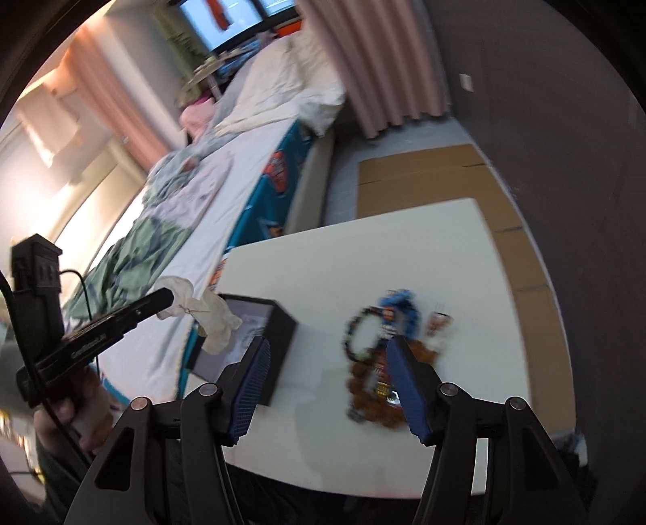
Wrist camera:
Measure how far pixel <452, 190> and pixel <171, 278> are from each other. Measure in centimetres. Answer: 108.5 cm
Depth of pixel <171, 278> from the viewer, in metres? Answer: 0.210 m
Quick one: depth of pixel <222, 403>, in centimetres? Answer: 7.2 cm
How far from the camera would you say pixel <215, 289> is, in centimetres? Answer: 42.4 cm
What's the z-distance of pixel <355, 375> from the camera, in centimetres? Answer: 23.3 cm
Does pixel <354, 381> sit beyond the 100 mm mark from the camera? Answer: yes
